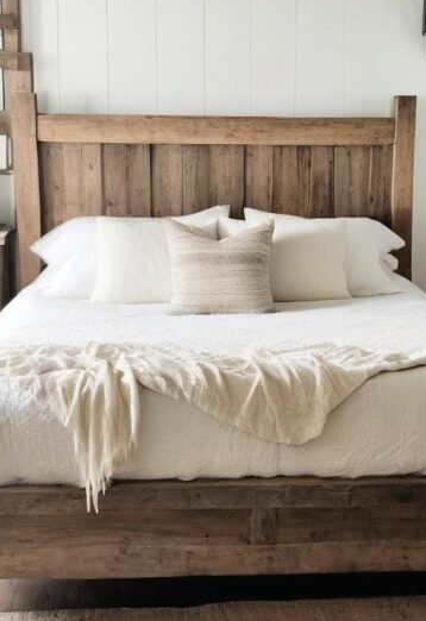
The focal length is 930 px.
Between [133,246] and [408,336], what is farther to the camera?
[133,246]

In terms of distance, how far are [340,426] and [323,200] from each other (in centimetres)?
202

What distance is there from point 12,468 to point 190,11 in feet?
8.39

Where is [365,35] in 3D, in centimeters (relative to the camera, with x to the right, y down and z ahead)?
(72, -129, 427)

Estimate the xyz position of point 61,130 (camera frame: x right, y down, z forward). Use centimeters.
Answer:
(-68, -80, 415)

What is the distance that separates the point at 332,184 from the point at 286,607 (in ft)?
7.21

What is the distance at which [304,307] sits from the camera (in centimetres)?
361

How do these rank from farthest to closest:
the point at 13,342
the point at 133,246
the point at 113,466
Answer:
the point at 133,246 → the point at 13,342 → the point at 113,466

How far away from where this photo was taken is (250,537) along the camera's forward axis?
2.45 meters

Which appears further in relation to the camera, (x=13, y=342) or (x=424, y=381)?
(x=13, y=342)

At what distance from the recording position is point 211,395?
241 cm

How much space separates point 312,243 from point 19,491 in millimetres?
1788

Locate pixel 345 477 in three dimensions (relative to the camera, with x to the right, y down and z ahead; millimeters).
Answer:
(347, 434, 2450)

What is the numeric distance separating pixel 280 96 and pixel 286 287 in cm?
108

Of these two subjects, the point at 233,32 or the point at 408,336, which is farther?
the point at 233,32

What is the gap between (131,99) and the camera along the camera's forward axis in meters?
4.26

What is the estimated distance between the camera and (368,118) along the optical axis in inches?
167

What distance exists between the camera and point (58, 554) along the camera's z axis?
243 centimetres

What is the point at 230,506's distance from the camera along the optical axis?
2419mm

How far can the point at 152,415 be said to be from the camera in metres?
2.41

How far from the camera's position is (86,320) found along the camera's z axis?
10.9 ft

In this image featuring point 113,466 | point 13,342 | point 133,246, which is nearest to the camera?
point 113,466

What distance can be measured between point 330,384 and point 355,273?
151 centimetres
